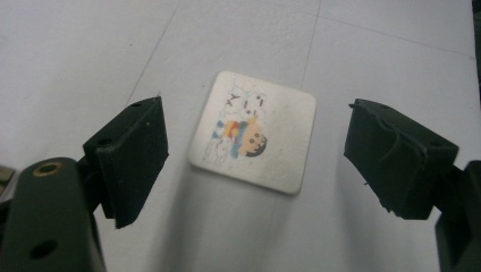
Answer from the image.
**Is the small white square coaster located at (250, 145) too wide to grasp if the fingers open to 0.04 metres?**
Yes.

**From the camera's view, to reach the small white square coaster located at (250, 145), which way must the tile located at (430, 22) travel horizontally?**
Left.

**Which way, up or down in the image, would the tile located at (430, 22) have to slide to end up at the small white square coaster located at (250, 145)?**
Down.

